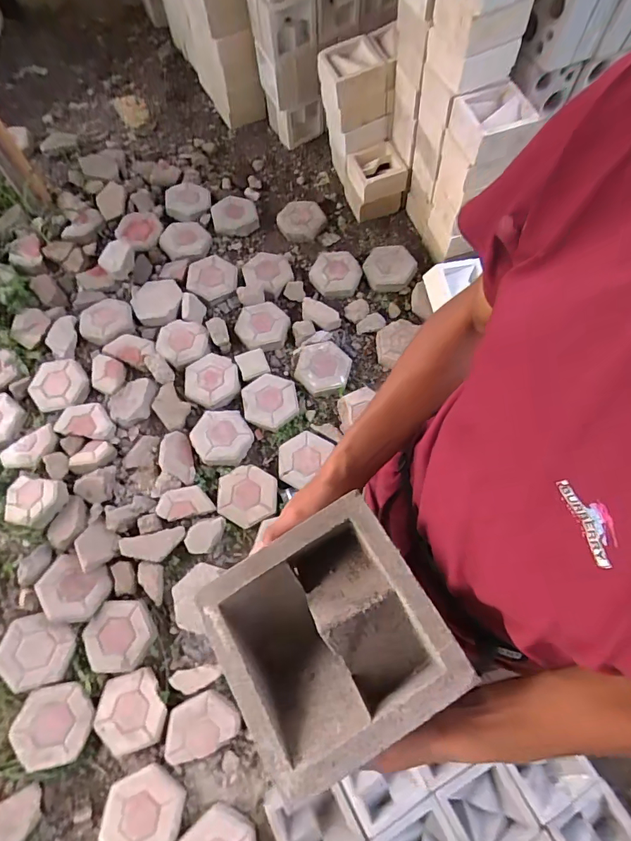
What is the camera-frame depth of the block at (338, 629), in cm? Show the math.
Edges: (250, 555), (380, 754)
Physical size across the view ≈ 23.2 cm
Size in pixels = √((380 - 250)² + (754 - 555)²) = 238 px
Focal length ≈ 430 px
Distance from the camera = focal length · physical size / size in pixels = 430 · 23.2 / 238 = 41.9 cm
